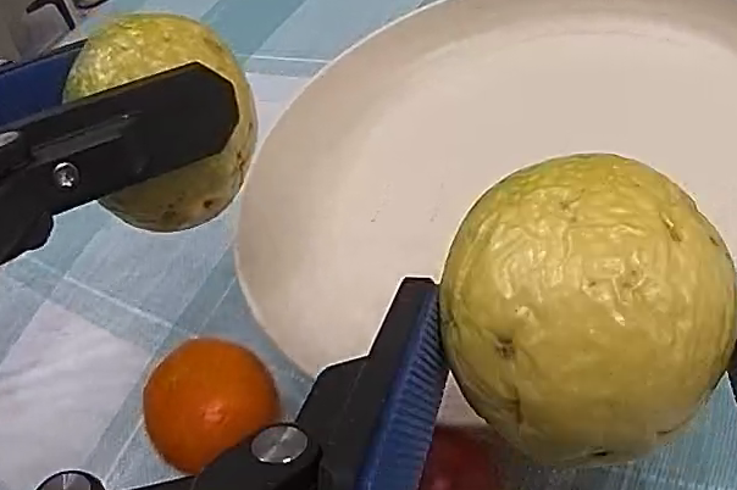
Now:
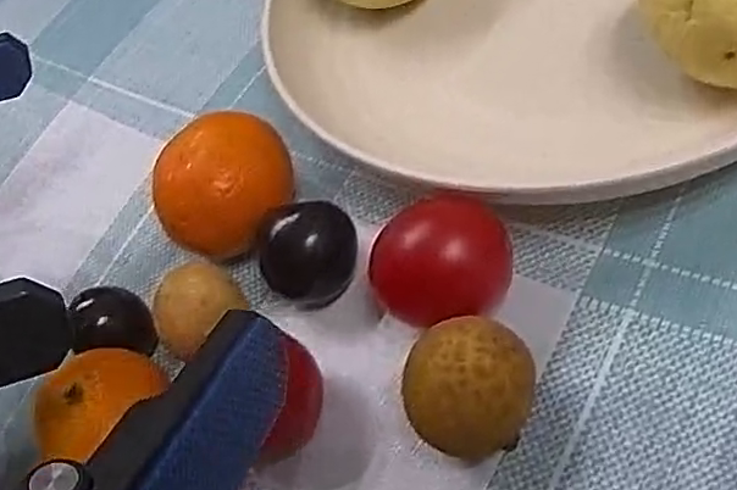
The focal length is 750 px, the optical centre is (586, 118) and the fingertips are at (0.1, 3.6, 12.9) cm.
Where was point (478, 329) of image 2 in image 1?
out of view
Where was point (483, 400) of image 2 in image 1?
out of view
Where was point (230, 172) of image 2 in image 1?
[219, 404]
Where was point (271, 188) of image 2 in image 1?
[257, 413]
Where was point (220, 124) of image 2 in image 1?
[205, 357]
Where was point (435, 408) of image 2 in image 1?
out of view
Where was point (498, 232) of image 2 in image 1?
[484, 457]
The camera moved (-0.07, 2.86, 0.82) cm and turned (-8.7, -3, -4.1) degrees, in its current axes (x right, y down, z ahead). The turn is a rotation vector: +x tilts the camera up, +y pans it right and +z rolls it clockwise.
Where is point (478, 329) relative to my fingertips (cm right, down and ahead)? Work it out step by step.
In image 1: out of view, so can't triangulate
Estimated depth ≈ 14.5 cm
Right of the camera ≈ -2.2 cm
Down from the camera ≈ 4.2 cm
From the fingertips = (right, down, depth) − fingertips = (-2.2, 4.2, 14.5) − (0.1, 3.6, 12.9) = (-2.3, 0.6, 1.6) cm
Between the fingers? maybe
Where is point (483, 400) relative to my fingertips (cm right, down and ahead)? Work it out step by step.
In image 1: out of view, so can't triangulate
Estimated depth ≈ 13.7 cm
Right of the camera ≈ -2.0 cm
Down from the camera ≈ 5.5 cm
From the fingertips = (right, down, depth) − fingertips = (-2.0, 5.5, 13.7) − (0.1, 3.6, 12.9) = (-2.1, 1.9, 0.8) cm
Between the fingers? no
